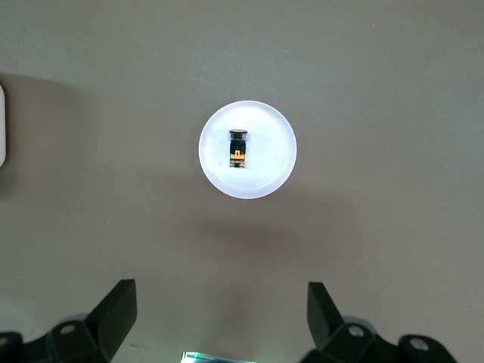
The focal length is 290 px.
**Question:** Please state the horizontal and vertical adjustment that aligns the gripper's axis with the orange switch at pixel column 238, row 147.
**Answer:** right by 0.5 cm, then up by 8.0 cm

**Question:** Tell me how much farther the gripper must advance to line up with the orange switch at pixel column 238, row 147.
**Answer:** 38.1 cm

